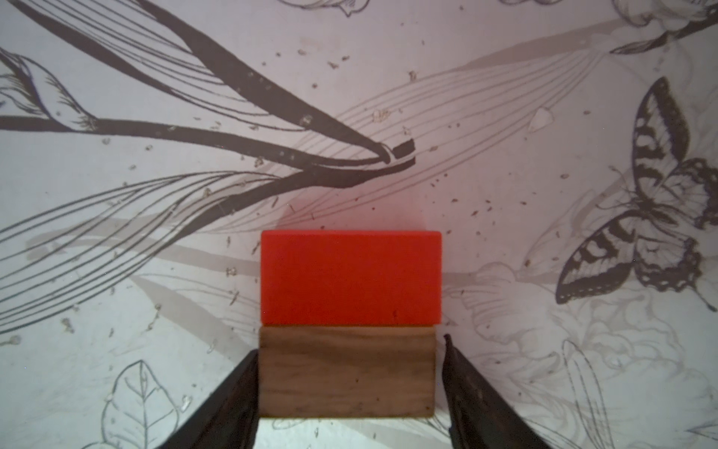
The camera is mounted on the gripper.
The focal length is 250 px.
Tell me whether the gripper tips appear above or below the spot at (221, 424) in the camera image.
above
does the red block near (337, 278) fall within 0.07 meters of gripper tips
yes
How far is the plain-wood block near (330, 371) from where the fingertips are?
approximately 1.5 centimeters
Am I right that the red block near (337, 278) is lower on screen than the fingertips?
no
